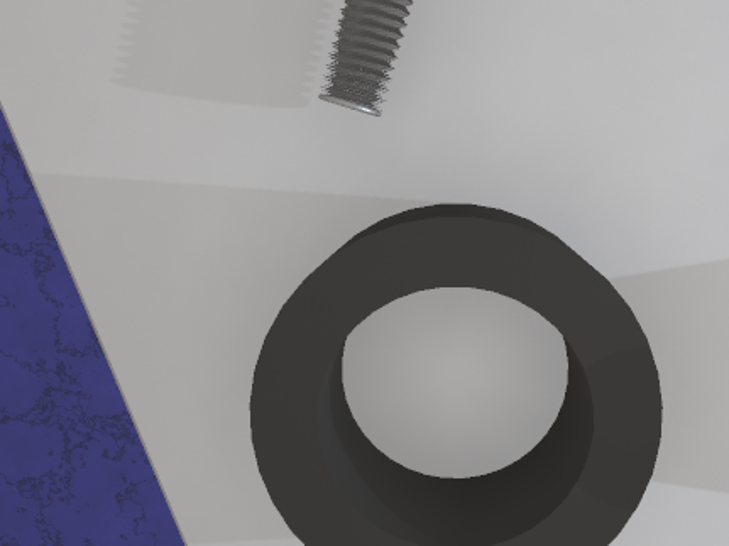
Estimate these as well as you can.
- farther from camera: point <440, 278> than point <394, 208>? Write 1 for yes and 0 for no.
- 0
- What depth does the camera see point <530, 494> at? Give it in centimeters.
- 22.8 cm
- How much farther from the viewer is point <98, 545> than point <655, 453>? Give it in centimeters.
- 78.1 cm
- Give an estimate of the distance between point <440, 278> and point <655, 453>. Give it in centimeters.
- 7.7 cm
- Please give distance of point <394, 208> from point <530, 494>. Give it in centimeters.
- 9.9 cm
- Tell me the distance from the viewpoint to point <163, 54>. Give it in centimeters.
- 24.9 cm
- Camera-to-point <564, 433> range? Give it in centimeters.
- 23.7 cm
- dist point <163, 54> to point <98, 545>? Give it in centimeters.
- 88.1 cm
